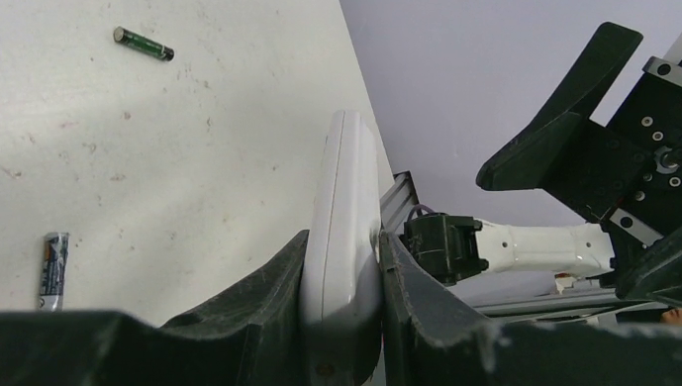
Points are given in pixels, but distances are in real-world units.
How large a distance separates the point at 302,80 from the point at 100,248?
32.8 centimetres

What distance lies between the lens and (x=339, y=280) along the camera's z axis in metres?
0.105

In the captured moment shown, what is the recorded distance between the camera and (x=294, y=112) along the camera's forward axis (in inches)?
19.32

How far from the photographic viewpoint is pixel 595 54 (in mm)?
225

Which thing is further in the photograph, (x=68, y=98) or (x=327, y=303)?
(x=68, y=98)

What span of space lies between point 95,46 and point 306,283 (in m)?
0.258

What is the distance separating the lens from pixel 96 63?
0.916 feet

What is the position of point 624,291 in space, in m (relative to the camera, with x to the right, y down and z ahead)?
(0.108, 0.038, 0.157)

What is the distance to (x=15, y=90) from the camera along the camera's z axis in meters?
0.234

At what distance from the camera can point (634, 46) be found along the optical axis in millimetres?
218

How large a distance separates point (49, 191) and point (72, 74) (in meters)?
0.075

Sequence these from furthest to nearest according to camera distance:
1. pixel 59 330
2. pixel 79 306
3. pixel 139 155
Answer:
pixel 139 155 → pixel 79 306 → pixel 59 330

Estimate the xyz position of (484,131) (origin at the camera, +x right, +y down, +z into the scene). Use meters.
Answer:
(0.253, -0.108, 0.738)

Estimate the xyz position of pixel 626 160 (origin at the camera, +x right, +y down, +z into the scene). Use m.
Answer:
(0.158, -0.018, 0.226)

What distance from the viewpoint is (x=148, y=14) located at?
326mm

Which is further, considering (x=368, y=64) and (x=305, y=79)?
(x=368, y=64)

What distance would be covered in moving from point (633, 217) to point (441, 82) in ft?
1.814

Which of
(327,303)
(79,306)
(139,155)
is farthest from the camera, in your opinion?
(139,155)

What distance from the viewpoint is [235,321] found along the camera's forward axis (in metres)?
0.074

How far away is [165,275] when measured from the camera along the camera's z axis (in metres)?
0.294

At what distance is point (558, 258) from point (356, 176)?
1.445ft

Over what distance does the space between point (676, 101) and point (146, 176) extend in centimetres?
32.3
